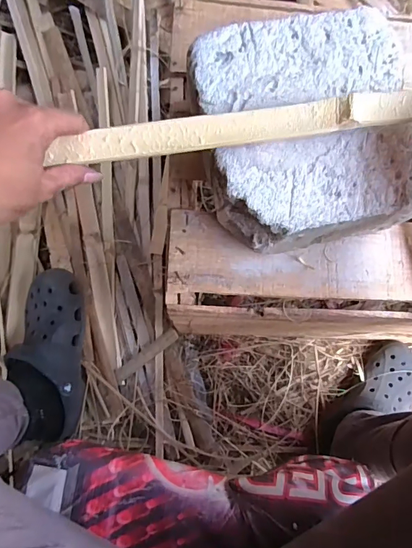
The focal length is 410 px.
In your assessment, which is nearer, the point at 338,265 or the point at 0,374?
the point at 338,265

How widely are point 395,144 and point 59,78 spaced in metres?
0.656

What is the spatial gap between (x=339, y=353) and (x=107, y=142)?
0.570 meters

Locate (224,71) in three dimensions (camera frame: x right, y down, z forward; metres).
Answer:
(0.018, -0.175, 0.387)

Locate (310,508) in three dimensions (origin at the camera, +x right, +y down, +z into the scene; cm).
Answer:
(12.8, 28.8, 46.9)

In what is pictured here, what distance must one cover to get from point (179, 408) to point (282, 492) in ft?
0.893

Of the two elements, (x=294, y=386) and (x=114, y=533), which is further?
(x=294, y=386)

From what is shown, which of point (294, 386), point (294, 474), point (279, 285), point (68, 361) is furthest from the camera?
point (294, 386)

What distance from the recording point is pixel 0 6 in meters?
0.832

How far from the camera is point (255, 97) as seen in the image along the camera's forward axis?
0.380m

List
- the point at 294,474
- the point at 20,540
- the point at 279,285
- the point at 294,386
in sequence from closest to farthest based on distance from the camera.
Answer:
1. the point at 20,540
2. the point at 279,285
3. the point at 294,474
4. the point at 294,386

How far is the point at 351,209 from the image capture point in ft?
1.205

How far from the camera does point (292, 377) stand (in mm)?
728

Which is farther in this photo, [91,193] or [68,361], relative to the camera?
[91,193]

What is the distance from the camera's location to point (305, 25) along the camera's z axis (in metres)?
0.396

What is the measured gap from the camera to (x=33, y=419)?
586mm

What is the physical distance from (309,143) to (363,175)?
0.056 metres

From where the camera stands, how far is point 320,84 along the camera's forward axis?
38.5 cm

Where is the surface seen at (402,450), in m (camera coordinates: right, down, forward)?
(0.242, 0.217, 0.470)

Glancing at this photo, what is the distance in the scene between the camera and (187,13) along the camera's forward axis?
50.6 centimetres

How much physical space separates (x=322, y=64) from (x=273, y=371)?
0.503 meters

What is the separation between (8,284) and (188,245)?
1.445 ft

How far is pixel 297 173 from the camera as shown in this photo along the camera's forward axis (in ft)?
1.213
